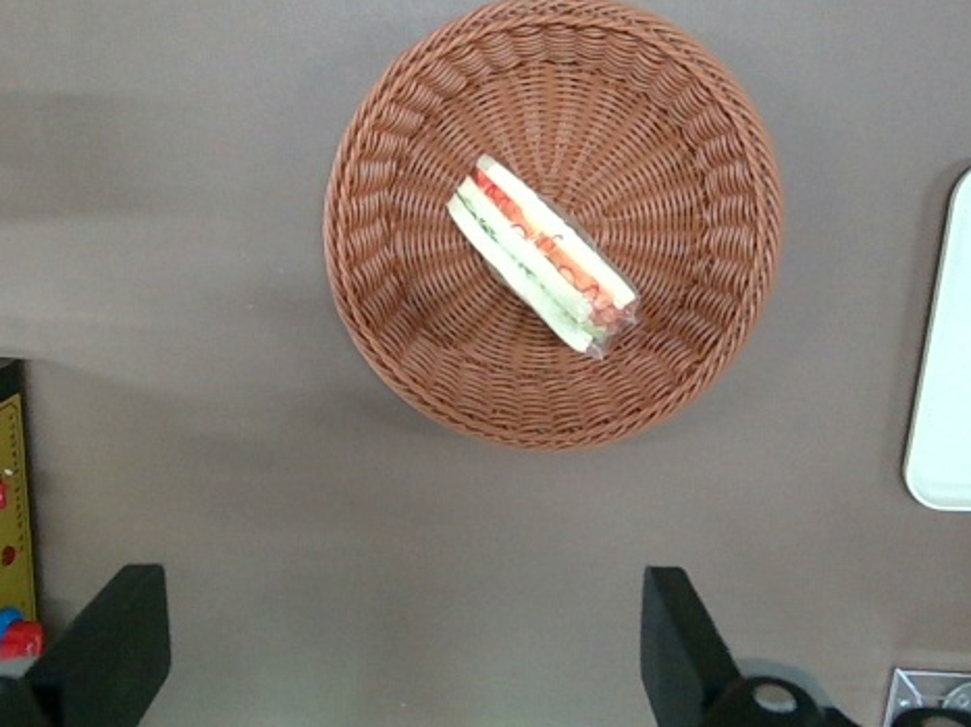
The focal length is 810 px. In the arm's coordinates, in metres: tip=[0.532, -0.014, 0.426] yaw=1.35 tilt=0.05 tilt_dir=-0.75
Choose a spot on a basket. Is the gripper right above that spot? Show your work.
Basket: pixel (606, 106)
Going straight down, the gripper lands at: (465, 272)
Error right in the image ≈ 0.095 m
Error up in the image ≈ 0.111 m
Image right, in the arm's axes = (cos(yaw), sin(yaw)) = (cos(1.35), sin(1.35)) = (0.219, 0.976)
Image up, in the arm's axes = (-sin(yaw), cos(yaw)) = (-0.976, 0.219)
Move = error right × image right + error up × image up = 0.095 × (0.219, 0.976) + 0.111 × (-0.976, 0.219) = (-0.088, 0.117) m
Goal = tip + move = (0.532, -0.014) + (-0.088, 0.117) = (0.444, 0.103) m
Distance to move = √((-0.088)² + 0.117²) = 0.146 m
Lined up (within 0.02 m)? 0.146 ≥ 0.02, so no
